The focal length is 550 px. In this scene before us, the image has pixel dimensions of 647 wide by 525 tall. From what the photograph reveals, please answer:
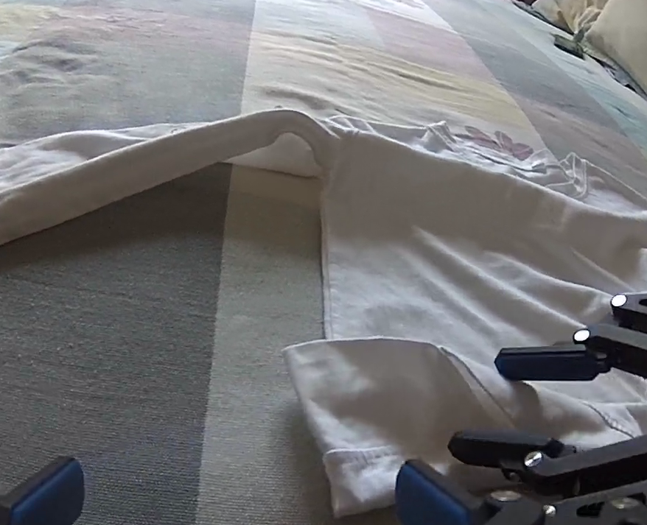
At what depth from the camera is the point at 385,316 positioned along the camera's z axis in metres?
0.311

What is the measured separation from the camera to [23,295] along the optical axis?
0.841 ft

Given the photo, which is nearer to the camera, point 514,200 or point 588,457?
point 588,457

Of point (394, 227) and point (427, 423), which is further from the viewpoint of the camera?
point (394, 227)

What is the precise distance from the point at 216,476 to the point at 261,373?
6.0 centimetres

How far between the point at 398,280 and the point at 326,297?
54mm

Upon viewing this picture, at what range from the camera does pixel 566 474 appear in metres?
0.177

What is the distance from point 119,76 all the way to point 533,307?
0.390 meters

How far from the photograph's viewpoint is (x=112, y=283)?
27.8 cm

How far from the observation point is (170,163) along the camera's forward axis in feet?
1.084

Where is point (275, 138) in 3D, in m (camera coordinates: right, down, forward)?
(-0.031, -0.083, 0.363)

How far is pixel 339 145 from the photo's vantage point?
365 mm

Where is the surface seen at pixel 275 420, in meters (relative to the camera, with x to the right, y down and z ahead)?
(-0.021, 0.073, 0.246)

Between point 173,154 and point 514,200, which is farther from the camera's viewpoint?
point 514,200

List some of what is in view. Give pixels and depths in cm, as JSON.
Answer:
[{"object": "striped bedspread", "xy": [26, 356], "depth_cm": 23.2}, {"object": "white long-sleeved shirt", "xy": [468, 251], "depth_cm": 38.3}]

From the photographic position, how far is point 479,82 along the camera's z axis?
698 mm

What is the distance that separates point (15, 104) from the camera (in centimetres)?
38.6

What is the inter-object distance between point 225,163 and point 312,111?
136mm
